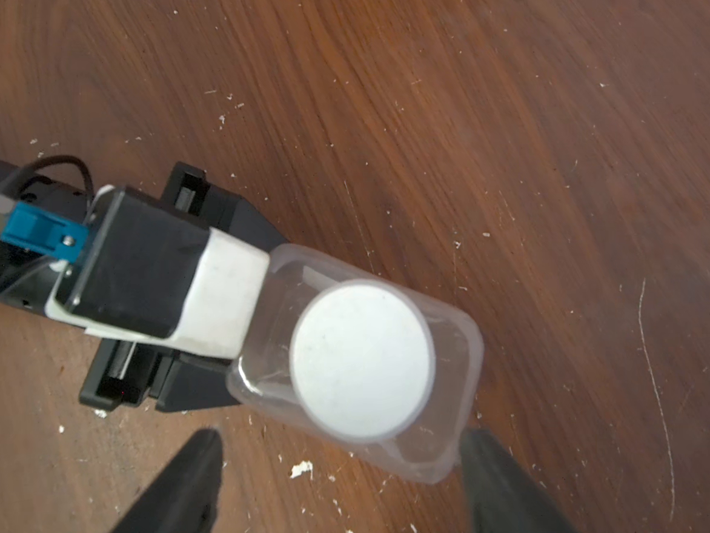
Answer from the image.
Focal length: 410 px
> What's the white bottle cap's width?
About 4.0 centimetres across.
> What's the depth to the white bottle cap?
Somewhere near 11.4 centimetres.
